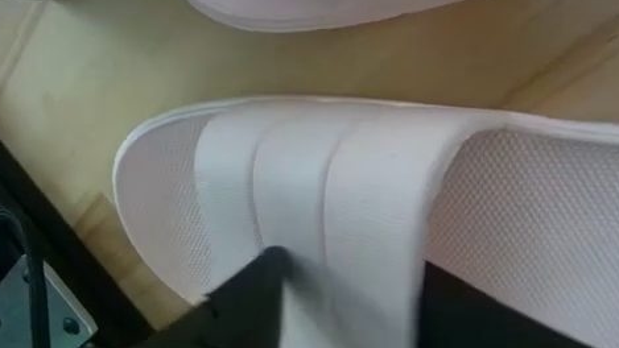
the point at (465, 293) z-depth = 78 mm
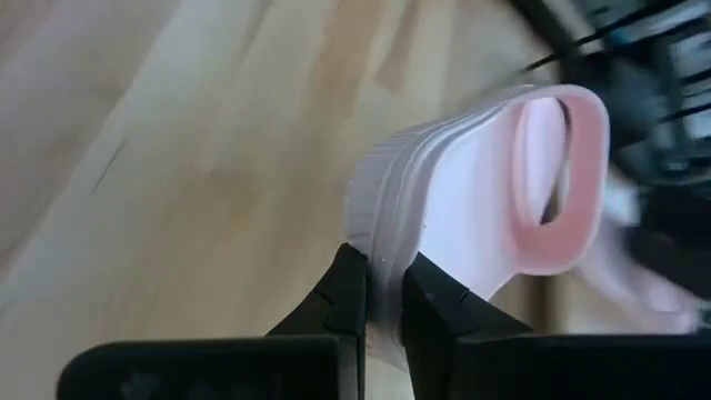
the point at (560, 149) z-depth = 175 mm
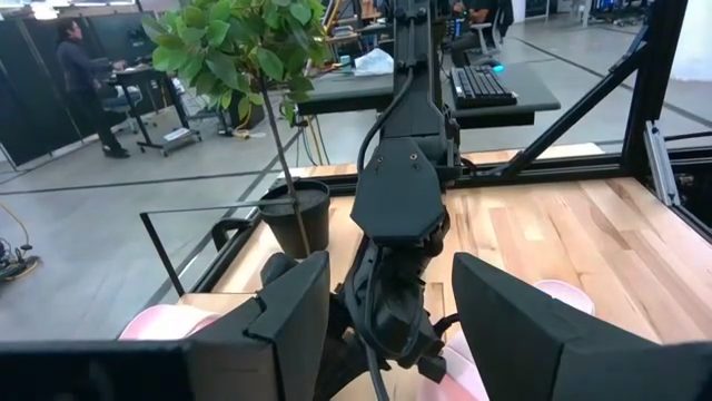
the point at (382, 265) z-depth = 269 mm
